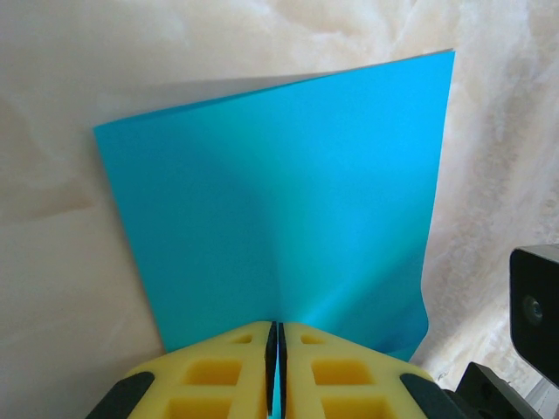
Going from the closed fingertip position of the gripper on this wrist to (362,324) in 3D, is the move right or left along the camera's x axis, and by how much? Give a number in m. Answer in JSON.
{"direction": "right", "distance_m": 0.031}

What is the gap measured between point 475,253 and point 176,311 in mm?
151

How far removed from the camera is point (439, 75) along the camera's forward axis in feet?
0.323

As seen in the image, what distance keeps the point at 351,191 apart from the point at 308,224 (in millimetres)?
16

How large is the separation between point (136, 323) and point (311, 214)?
0.046m

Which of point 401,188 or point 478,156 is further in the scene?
point 478,156

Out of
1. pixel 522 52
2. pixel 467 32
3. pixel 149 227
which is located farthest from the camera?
pixel 522 52

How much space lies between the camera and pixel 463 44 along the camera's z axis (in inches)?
3.98

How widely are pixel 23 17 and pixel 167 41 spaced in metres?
0.019

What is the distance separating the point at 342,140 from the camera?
0.275ft

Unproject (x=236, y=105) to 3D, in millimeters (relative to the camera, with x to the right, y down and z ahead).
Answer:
(-7, -20, 64)

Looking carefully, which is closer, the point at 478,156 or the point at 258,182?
the point at 258,182

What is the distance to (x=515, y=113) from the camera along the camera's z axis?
0.453 feet

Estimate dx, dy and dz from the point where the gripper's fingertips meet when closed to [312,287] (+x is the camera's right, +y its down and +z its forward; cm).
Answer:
(1.0, -1.3, 0.3)

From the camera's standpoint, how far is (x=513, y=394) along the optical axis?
0.135 meters

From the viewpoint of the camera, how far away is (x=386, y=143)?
0.309 feet

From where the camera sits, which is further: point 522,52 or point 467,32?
point 522,52

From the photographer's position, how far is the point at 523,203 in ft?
0.600

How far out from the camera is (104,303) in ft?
0.207

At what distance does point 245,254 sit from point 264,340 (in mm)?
20

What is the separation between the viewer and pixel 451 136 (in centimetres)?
11.5

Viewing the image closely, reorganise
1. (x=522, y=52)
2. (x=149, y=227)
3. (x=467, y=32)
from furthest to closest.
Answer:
(x=522, y=52) > (x=467, y=32) > (x=149, y=227)

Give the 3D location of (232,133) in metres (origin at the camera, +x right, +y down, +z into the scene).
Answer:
(-0.008, -0.015, 0.065)

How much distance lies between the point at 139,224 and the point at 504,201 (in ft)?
0.560

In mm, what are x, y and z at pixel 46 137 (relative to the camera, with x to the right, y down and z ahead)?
(-33, -11, 49)

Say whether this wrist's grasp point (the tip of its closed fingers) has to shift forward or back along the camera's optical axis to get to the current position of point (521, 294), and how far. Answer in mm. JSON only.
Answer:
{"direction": "forward", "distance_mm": 30}

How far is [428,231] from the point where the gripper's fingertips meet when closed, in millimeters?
71
